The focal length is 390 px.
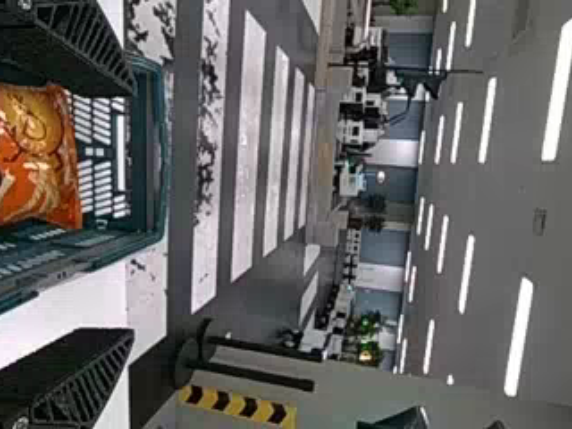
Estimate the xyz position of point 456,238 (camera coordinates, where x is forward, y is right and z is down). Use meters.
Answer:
(7.164, 3.149, 0.446)

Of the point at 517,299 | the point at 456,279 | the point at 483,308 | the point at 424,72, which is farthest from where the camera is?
the point at 456,279

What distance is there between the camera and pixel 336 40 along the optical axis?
22.985 ft

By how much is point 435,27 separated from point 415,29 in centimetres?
68.1

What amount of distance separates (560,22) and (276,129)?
2.944 metres

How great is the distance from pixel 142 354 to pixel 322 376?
1.431m

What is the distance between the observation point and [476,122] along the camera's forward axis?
258.25 inches

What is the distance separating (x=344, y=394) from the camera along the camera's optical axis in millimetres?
2728

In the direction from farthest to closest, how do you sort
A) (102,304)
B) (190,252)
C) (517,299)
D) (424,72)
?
(424,72) > (517,299) > (190,252) > (102,304)

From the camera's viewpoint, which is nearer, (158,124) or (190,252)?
(158,124)

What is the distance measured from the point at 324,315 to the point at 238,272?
23.983 ft

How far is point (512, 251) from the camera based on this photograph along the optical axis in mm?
4350

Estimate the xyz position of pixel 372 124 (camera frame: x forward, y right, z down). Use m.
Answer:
(9.678, 2.161, -2.257)

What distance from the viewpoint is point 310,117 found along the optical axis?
19.775 feet

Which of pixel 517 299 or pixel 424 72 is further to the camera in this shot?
pixel 424 72

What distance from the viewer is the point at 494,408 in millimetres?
2638

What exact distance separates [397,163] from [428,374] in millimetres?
8801

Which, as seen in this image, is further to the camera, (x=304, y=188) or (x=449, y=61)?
(x=449, y=61)

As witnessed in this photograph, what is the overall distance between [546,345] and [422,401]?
4.661 feet

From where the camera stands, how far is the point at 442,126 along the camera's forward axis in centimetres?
1020.0

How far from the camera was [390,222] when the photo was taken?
49.913 feet

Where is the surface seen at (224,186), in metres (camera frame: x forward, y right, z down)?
(2.983, -0.474, -0.213)

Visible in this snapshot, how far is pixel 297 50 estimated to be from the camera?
482.8 centimetres
